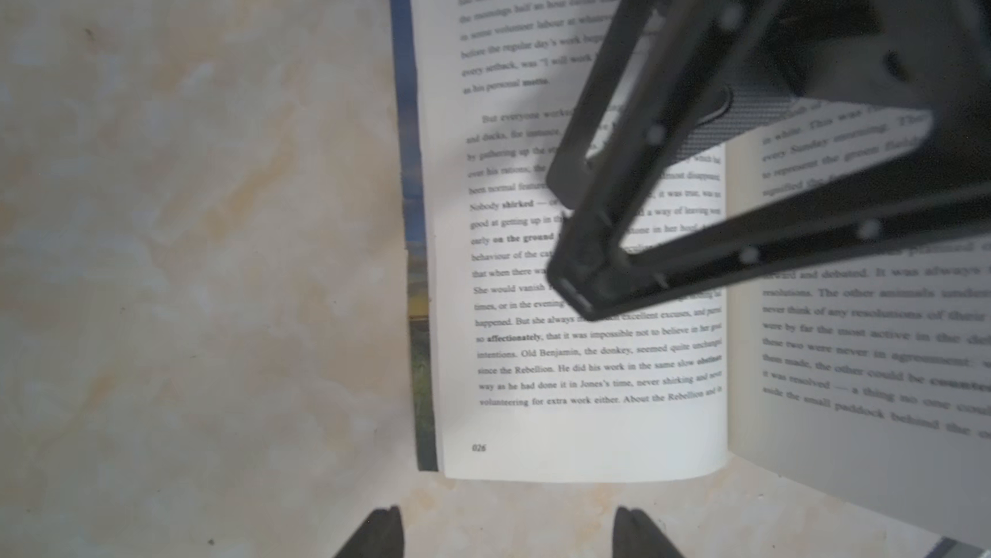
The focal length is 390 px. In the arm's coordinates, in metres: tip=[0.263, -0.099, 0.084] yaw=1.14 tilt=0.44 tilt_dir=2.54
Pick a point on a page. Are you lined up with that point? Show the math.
Page: at (569, 399)
Going straight down, the gripper lands at: (475, 407)
Gap right in the image ~ 0.039 m
Gap up in the image ~ 0.003 m
Image right, in the arm's axes = (cos(yaw), sin(yaw)) = (cos(1.14), sin(1.14)) = (0.418, 0.909)
Image up, in the arm's axes = (-sin(yaw), cos(yaw)) = (-0.909, 0.418)
Move = gap right * image right + gap up * image up = 0.039 * (0.418, 0.909) + 0.003 * (-0.909, 0.418) = (0.014, 0.037) m
New position = tip + move = (0.263, -0.099) + (0.014, 0.037) = (0.277, -0.062) m
Length of the move = sqrt(0.014**2 + 0.037**2) = 0.040 m
Lined up (within 0.02 m)? 0.040 >= 0.02, so no
